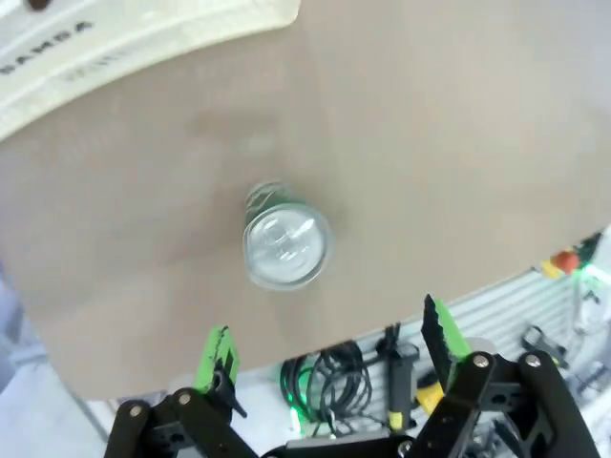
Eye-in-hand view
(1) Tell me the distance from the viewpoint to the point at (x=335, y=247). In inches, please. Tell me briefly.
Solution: The range from the camera to the point at (x=335, y=247) is 14 inches.
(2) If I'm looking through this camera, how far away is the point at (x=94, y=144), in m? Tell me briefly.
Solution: Relative to the camera, the point at (x=94, y=144) sits at a depth of 0.28 metres.
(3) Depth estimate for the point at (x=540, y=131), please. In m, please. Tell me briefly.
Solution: The camera is separated from the point at (x=540, y=131) by 0.36 metres.
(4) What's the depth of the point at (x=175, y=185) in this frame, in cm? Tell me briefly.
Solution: The estimated depth of the point at (x=175, y=185) from the camera is 31 centimetres.
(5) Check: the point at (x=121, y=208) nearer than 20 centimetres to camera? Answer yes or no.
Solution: no
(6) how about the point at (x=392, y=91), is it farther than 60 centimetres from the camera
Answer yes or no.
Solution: no
